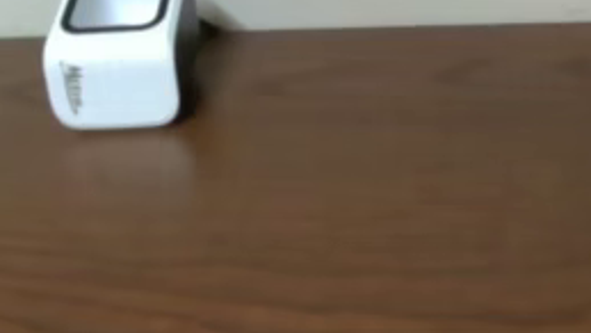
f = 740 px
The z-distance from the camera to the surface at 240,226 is 403 mm.
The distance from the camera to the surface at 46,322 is 355 mm.
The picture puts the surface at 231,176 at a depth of 446 mm.
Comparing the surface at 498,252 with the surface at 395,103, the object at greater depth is the surface at 395,103.
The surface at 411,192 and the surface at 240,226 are 97 mm apart.
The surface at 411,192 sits 414 mm from the camera.
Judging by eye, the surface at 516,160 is 430 mm from the camera.
